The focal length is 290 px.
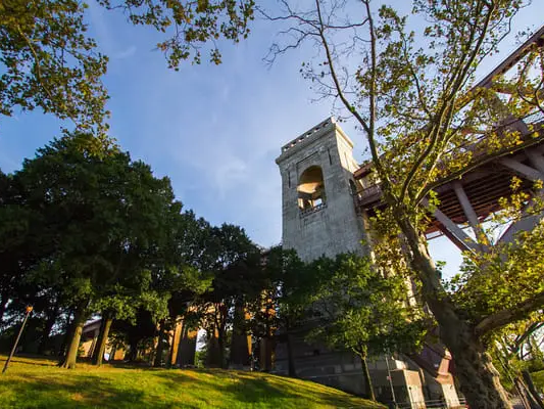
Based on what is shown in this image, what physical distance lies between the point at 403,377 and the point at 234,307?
610 inches

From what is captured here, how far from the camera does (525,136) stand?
17.1m

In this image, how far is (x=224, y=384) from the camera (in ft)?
50.8

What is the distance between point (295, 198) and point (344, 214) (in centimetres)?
760

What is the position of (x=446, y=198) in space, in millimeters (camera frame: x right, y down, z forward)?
(15765, -512, 25943)

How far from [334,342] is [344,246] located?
10.9 m

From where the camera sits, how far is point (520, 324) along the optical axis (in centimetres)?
1182

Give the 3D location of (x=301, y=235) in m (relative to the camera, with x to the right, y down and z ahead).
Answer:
(3.28, 3.43, 31.95)

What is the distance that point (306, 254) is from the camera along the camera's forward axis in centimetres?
3035

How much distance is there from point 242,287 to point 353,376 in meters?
11.1

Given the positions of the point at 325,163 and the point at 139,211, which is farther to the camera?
the point at 325,163

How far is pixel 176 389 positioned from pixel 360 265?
45.1ft

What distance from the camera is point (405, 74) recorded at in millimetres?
10175

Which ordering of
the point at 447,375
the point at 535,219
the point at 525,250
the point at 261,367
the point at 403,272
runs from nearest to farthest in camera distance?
the point at 525,250 → the point at 403,272 → the point at 535,219 → the point at 447,375 → the point at 261,367

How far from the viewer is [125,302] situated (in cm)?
1677

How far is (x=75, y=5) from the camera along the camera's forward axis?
28.3ft

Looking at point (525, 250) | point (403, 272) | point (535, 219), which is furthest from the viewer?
point (535, 219)

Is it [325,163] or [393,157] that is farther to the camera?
[325,163]

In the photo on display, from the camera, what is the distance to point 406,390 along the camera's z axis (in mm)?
18597

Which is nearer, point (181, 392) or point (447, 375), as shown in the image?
point (181, 392)

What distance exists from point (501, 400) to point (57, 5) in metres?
15.4

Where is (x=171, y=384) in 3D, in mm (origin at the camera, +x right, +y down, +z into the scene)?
(-4732, 8528, 13773)

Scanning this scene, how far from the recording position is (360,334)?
17.5m
